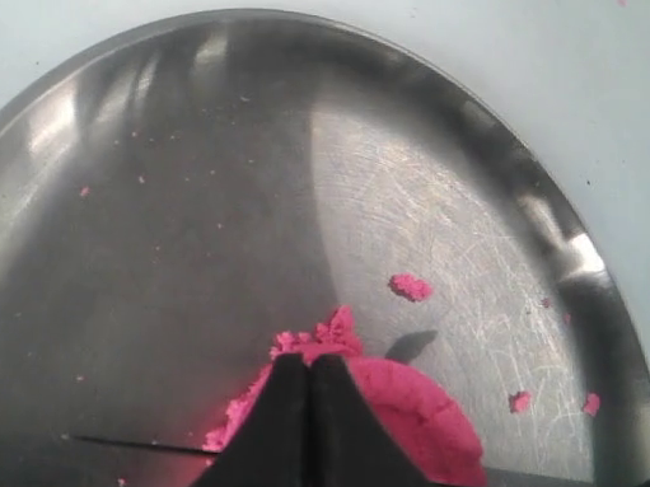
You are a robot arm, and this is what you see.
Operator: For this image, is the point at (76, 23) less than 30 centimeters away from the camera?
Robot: Yes
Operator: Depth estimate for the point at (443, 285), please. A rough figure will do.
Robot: 23 centimeters
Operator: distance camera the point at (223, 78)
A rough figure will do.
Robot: 20 centimeters
